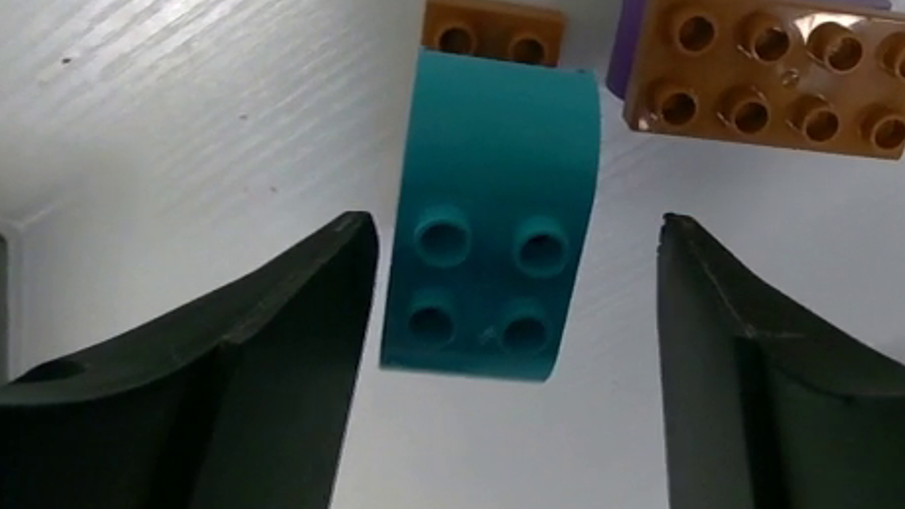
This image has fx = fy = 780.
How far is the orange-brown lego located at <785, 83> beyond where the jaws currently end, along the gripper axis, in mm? 31mm
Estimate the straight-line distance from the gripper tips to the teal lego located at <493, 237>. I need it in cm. 2.2cm
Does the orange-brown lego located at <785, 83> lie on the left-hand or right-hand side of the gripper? right
